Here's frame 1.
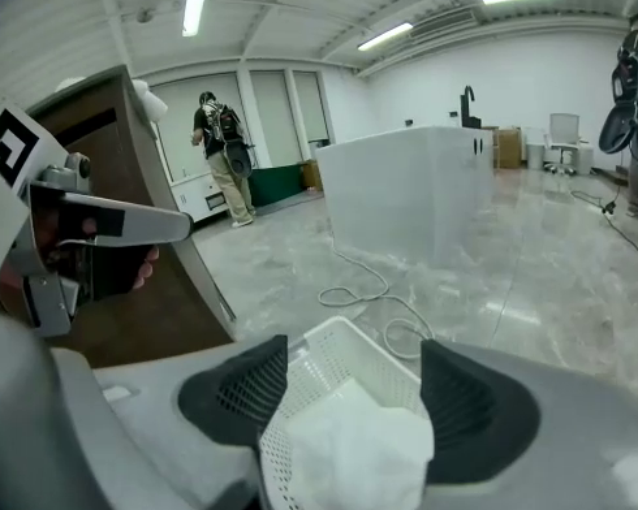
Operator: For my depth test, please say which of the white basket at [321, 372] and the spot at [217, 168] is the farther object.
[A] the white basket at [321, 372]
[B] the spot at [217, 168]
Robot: [B] the spot at [217, 168]
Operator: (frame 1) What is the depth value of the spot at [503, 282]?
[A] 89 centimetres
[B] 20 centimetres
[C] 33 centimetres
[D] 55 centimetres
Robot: [D] 55 centimetres
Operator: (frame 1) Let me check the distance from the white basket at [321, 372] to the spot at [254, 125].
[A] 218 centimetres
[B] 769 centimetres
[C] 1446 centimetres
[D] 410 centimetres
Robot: [D] 410 centimetres
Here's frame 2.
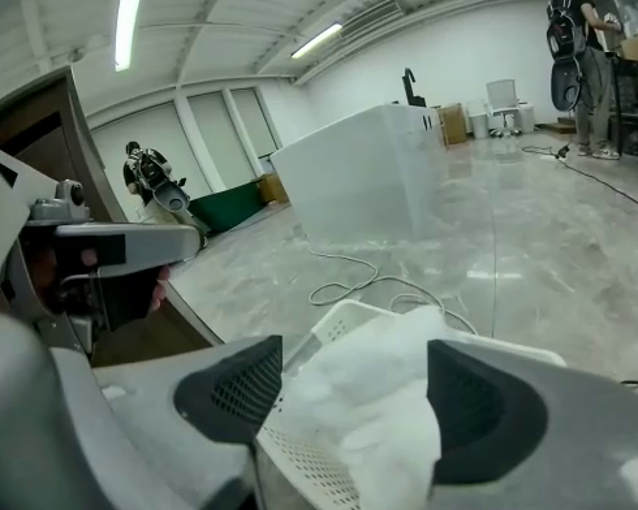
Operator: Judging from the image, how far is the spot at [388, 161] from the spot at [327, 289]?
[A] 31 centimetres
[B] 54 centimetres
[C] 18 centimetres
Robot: [B] 54 centimetres
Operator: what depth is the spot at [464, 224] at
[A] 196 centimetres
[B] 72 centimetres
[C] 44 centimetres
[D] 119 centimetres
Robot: [B] 72 centimetres
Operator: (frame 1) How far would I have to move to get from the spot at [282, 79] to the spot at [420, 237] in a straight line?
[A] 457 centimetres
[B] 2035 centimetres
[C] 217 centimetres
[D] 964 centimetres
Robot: [A] 457 centimetres
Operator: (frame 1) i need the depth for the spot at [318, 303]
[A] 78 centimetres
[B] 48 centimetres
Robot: [A] 78 centimetres
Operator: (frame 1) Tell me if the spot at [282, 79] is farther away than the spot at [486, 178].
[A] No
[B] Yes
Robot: [B] Yes
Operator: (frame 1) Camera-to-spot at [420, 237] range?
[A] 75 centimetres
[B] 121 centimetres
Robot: [A] 75 centimetres
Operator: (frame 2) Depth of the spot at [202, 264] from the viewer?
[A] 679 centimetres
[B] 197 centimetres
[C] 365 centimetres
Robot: [B] 197 centimetres
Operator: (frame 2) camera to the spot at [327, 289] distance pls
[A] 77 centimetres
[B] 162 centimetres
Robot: [A] 77 centimetres
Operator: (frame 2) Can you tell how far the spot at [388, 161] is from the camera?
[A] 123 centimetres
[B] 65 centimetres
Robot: [B] 65 centimetres
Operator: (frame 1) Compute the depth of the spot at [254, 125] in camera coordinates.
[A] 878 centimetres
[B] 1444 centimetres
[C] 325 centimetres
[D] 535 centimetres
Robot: [C] 325 centimetres
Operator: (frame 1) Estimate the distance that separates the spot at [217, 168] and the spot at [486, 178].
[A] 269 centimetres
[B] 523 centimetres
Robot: [A] 269 centimetres
